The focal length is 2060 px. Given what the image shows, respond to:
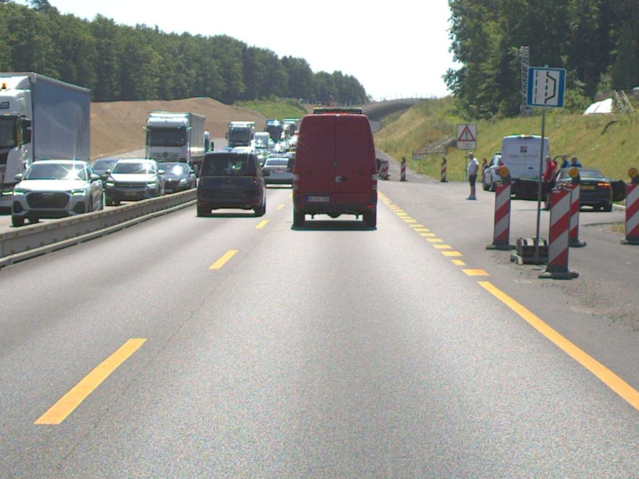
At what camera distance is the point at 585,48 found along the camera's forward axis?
102 ft

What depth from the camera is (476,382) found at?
48.2 ft

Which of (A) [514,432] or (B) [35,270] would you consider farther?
(B) [35,270]

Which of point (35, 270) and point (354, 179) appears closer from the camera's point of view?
point (35, 270)

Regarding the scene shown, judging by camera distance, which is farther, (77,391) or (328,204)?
(328,204)

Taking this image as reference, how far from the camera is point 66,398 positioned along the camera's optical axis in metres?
13.6

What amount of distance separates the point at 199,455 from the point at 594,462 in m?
2.08

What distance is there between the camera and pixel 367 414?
12736mm

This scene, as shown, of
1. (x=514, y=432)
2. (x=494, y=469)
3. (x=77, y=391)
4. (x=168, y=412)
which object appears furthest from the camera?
(x=77, y=391)

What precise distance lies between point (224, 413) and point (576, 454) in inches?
102

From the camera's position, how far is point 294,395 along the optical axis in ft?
44.9

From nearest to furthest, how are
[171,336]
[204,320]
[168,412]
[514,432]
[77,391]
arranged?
[514,432] → [168,412] → [77,391] → [171,336] → [204,320]

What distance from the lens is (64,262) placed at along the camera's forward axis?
30.7 meters

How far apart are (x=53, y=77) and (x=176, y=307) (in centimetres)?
4047

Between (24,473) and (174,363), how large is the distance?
5.50 meters

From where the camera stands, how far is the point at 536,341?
18.1m

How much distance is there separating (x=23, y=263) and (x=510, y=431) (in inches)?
733

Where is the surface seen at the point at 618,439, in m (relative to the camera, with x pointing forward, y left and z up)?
(11.61, -1.69, -1.12)

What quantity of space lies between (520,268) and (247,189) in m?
25.9

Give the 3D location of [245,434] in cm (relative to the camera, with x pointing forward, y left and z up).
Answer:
(1178, 42, -111)

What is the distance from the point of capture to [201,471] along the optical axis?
1039 centimetres

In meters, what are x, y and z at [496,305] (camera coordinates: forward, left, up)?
(22.33, -1.92, -0.72)

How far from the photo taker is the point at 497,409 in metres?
13.2
